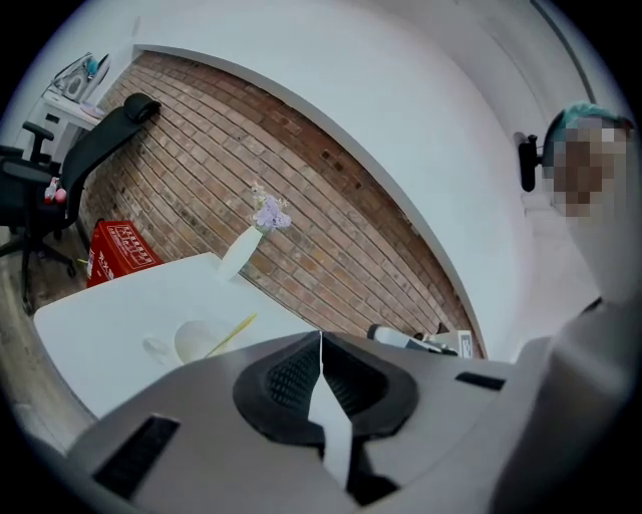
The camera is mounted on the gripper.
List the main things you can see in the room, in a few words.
Office chair, red box, white table, vase of flowers, brick wall

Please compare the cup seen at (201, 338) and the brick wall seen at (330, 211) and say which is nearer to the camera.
The cup

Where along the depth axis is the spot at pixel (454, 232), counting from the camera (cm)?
61.2cm

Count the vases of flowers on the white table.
One vase

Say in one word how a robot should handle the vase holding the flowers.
Gently

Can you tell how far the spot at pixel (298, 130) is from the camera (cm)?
56.7cm

